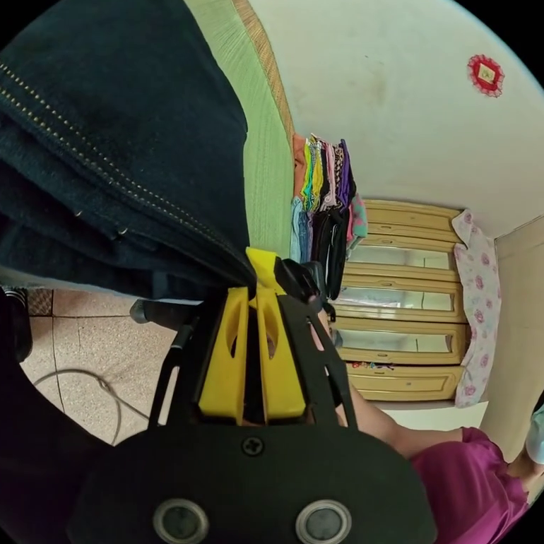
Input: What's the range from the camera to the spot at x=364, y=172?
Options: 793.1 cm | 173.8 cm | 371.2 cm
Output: 173.8 cm
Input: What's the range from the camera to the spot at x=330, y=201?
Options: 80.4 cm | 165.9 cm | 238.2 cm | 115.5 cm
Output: 115.5 cm
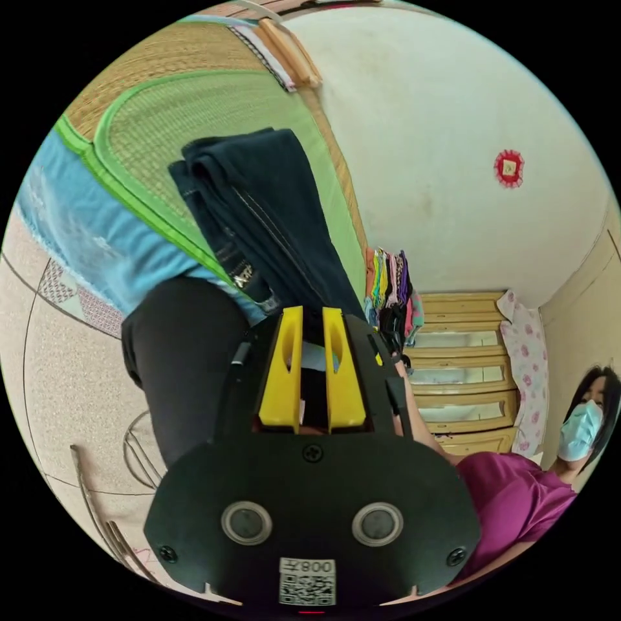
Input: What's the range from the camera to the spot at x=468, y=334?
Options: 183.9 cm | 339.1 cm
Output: 183.9 cm
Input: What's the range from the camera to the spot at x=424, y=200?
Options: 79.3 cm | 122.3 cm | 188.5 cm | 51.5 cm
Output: 122.3 cm
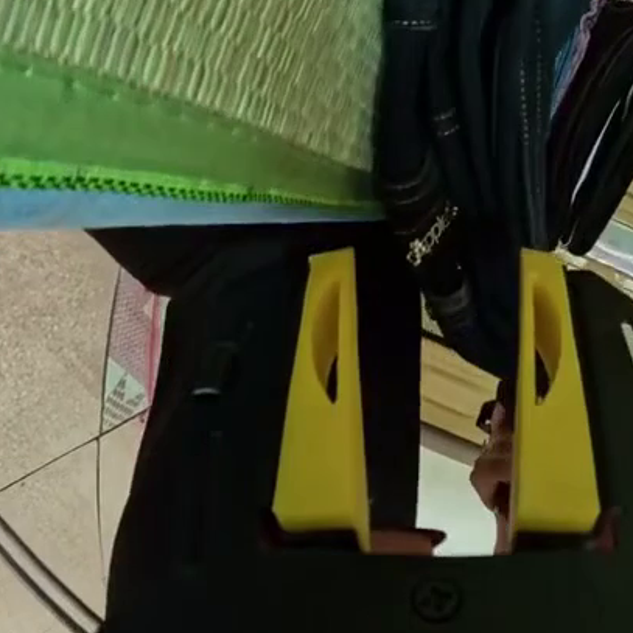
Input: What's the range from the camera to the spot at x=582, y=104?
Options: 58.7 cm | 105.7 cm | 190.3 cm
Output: 58.7 cm
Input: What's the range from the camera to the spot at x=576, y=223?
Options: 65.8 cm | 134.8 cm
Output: 65.8 cm
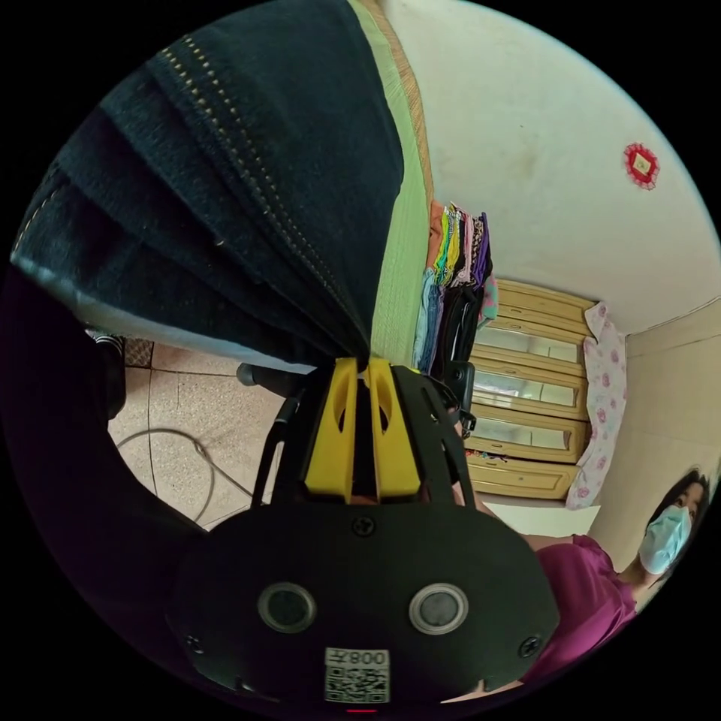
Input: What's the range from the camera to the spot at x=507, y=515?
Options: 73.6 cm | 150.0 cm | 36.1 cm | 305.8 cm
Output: 150.0 cm
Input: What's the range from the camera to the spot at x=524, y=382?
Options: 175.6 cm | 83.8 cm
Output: 175.6 cm
